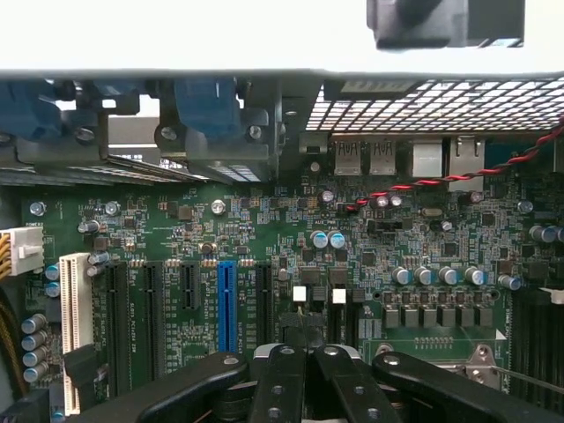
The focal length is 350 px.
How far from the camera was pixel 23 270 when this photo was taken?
0.18 meters

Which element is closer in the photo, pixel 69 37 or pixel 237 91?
pixel 69 37

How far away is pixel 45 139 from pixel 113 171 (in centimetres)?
3.5

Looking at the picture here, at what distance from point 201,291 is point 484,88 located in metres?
0.16

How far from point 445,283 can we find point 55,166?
0.638 feet

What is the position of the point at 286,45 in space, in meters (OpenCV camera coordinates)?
(0.001, -0.021, 0.043)

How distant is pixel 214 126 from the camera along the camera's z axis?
7.6 centimetres

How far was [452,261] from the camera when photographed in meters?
0.20

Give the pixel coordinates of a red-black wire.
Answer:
(458, 175)

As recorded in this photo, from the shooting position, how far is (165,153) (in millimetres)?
87

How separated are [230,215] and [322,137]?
69 mm

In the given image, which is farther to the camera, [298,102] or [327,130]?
[327,130]

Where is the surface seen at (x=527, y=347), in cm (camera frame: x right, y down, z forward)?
(14.2, 7.6, 19.8)

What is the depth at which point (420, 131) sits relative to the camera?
0.518ft

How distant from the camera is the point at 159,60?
0.140 feet

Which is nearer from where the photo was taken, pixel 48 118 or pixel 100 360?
pixel 48 118

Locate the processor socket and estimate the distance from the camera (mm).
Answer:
(481, 374), 194 mm

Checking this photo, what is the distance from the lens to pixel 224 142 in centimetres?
8.4

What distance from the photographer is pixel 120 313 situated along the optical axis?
193 mm
